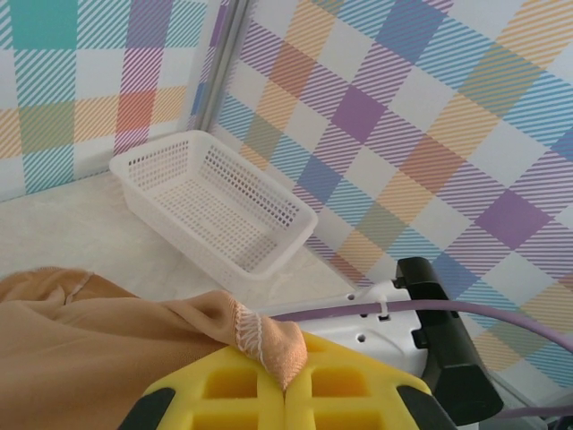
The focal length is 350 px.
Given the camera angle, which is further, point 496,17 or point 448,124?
point 448,124

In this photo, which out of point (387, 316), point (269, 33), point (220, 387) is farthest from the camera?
point (269, 33)

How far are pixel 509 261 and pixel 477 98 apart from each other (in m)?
0.311

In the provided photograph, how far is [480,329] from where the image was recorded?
2.433 ft

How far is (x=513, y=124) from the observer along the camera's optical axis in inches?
22.87

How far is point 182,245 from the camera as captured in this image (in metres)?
0.634

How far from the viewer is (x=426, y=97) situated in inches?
25.05

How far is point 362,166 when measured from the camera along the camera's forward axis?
0.750 metres

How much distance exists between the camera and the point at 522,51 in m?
0.540

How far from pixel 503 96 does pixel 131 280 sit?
68.5cm

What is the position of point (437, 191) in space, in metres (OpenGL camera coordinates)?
(0.306, 0.049, -0.687)

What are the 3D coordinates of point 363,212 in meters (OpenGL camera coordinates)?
(0.183, 0.008, -0.788)

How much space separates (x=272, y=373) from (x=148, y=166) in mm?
696

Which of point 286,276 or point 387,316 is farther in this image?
point 286,276

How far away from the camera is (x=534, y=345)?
69.5 centimetres

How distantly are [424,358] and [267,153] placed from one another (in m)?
0.692

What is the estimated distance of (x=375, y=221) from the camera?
0.780 m

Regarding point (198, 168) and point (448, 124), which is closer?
point (448, 124)

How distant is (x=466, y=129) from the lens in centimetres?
62.1

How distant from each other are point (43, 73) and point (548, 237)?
0.869 metres

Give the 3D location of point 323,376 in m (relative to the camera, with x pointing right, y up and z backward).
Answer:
(0.008, -0.032, -0.069)

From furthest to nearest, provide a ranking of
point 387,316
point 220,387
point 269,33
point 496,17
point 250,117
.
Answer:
point 250,117, point 269,33, point 496,17, point 387,316, point 220,387

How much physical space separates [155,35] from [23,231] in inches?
16.06
